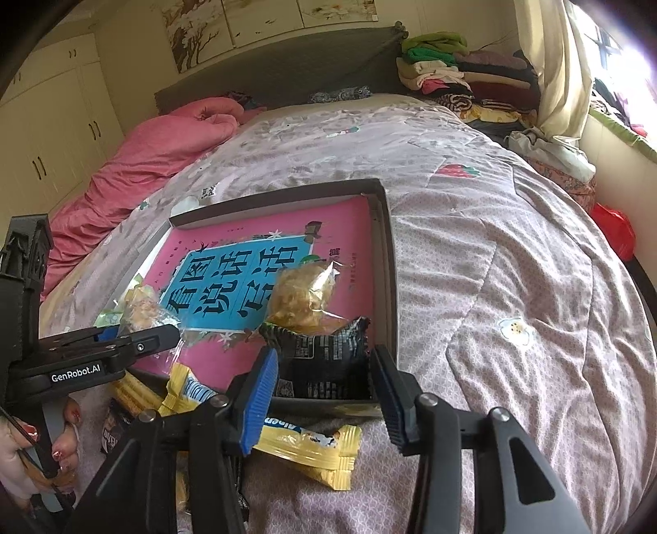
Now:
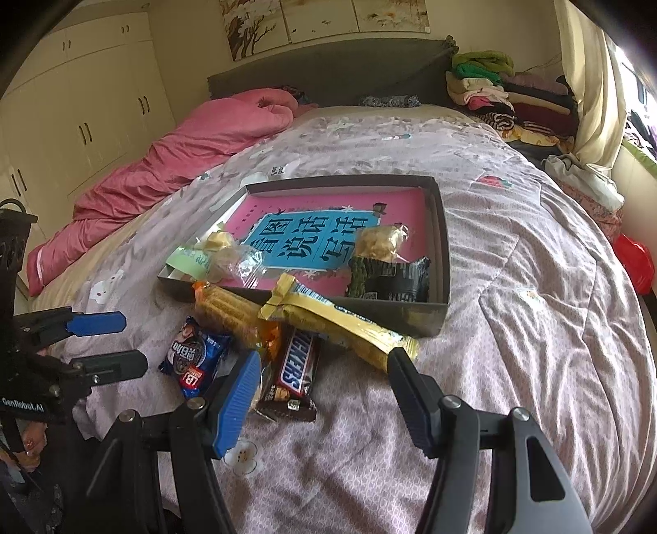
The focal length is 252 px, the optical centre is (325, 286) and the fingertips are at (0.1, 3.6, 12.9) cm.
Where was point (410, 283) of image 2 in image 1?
[336, 366]
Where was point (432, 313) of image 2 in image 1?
[369, 408]
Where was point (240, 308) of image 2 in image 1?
[145, 399]
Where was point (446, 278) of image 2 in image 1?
[394, 335]
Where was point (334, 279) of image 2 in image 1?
[251, 345]
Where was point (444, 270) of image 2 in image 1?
[393, 321]
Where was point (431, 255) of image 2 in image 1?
[378, 295]
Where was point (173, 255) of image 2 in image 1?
[99, 319]
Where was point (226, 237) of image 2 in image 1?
[144, 292]
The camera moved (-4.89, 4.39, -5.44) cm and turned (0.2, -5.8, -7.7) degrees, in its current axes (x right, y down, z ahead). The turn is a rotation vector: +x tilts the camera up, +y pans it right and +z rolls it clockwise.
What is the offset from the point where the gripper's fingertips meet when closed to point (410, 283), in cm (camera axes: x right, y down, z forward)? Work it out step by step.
In image 1: (336, 366)
Lens distortion: small
Corrected for the turn = (336, 366) rotated by (-0.2, 5.8, 7.7) degrees = (351, 370)
Shift in y = 370 - 283 = 87 px
Pixels from centre = 370 - 286 = 84 px
Depth = (focal length × move down - pixels from centre × move ahead) / shift = (252 × 4.39 - 84 × (-5.44)) / 87 = (1106.28 - (-456.96)) / 87 = 1563.24 / 87 = 18.0 cm
Right of the camera ≈ 6.3 cm
Down from the camera ≈ -0.2 cm
From the fingertips = (right, down, depth) - fingertips = (6.3, -0.2, 18.0) - (0.1, 3.6, 12.9) = (6.2, -3.8, 5.1) cm
Would the fingertips close on that exact spot? no
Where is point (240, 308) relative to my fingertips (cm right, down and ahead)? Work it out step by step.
In image 1: (145, 399)
Lens distortion: too large to triangulate
Depth by eye ≈ 18.8 cm
Right of the camera ≈ -6.7 cm
Down from the camera ≈ 1.7 cm
From the fingertips = (right, down, depth) - fingertips = (-6.7, 1.7, 18.8) - (0.1, 3.6, 12.9) = (-6.8, -1.9, 5.9) cm
Would the fingertips close on that exact spot? no
